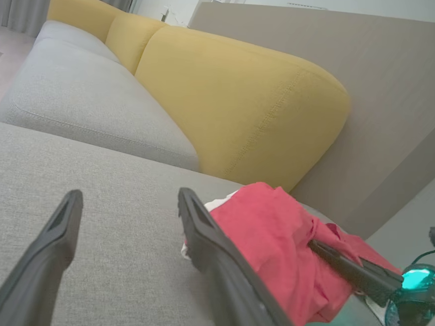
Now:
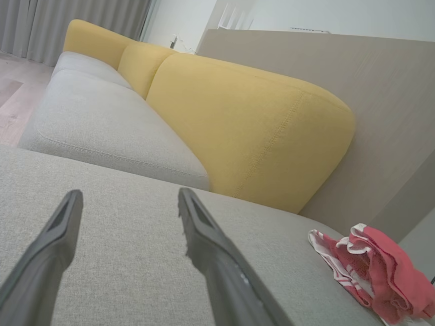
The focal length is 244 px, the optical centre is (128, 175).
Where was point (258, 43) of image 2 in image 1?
[254, 18]
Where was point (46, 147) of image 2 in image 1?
[23, 120]
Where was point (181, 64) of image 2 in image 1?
[172, 38]
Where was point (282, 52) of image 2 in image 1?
[279, 28]
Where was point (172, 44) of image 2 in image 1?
[163, 17]
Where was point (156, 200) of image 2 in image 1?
[144, 181]
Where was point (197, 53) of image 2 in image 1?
[190, 26]
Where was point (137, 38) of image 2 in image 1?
[127, 9]
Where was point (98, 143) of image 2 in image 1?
[81, 117]
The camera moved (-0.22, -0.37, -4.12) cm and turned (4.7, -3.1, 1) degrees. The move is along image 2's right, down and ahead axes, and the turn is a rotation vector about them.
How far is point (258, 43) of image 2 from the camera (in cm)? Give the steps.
Match in image 1: (254, 18)
Lens distortion: too large to triangulate
Depth ~ 119.7 cm
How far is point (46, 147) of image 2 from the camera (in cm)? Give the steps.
Match in image 1: (23, 120)
Lens distortion: small
With the camera's turn undone = (23, 120) rotated by (-4.7, 3.1, -1) degrees = (39, 143)
Parallax in x = 39 - 46 = -7 px, too small to triangulate
Depth ~ 58.4 cm
